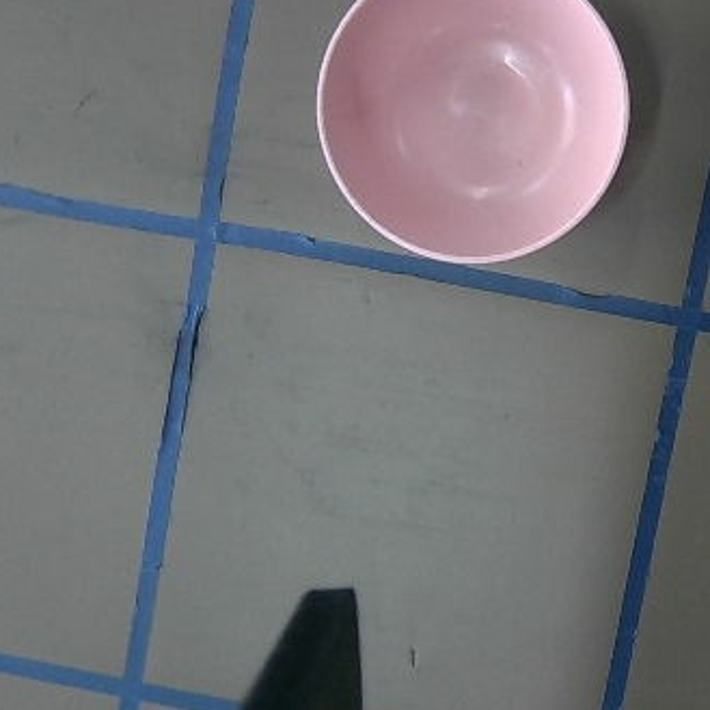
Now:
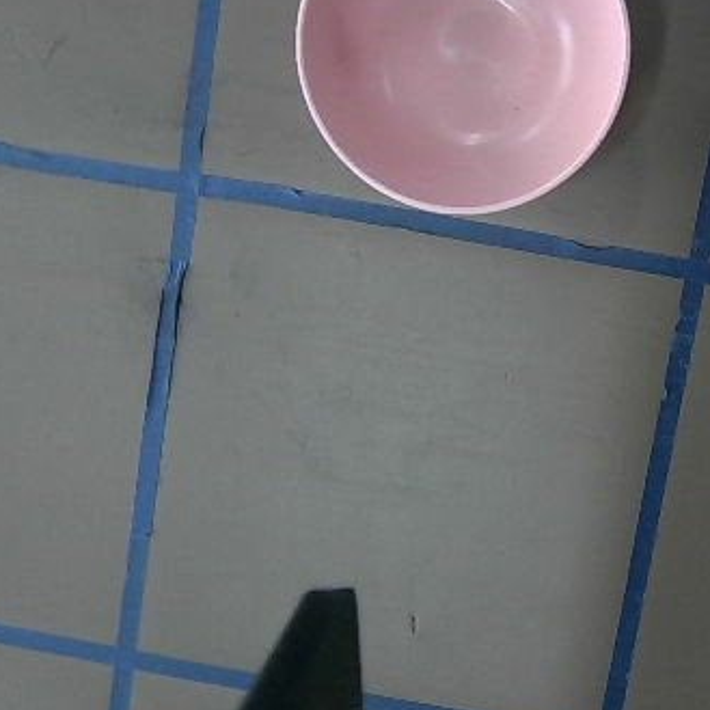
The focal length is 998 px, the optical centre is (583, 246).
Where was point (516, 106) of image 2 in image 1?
[521, 162]
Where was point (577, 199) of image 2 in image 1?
[576, 250]
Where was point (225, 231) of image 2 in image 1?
[241, 277]
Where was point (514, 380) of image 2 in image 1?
[514, 422]
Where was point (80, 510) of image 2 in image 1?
[93, 544]
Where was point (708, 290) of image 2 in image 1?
[700, 337]
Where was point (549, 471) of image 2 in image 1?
[546, 509]
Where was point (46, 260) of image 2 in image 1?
[69, 301]
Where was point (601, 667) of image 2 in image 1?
[594, 702]
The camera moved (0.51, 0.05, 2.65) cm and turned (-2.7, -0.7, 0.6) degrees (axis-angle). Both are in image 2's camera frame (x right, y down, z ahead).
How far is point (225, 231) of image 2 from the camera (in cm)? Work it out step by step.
In image 1: (241, 277)
Lens distortion: small
With the camera's turn undone = (241, 277) rotated by (2.7, 0.7, -0.6) degrees = (255, 233)
Parallax in x = 255 - 225 = 30 px
Pixels from centre = 255 - 583 = -328 px
Depth = (focal length × move right - pixels from centre × move ahead) / parallax = (998 × 0.51 - (-328) × 2.65) / 30 = (508.98 - (-869.2)) / 30 = 1378.18 / 30 = 45.9 cm
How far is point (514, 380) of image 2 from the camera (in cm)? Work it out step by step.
In image 1: (514, 422)
Lens distortion: small
With the camera's turn undone = (514, 422) rotated by (2.7, 0.7, -0.6) degrees = (528, 374)
Parallax in x = 528 - 514 = 14 px
Pixels from centre = 528 - 583 = -55 px
Depth = (focal length × move right - pixels from centre × move ahead) / parallax = (998 × 0.51 - (-55) × 2.65) / 14 = (508.98 - (-145.75)) / 14 = 654.73 / 14 = 46.8 cm
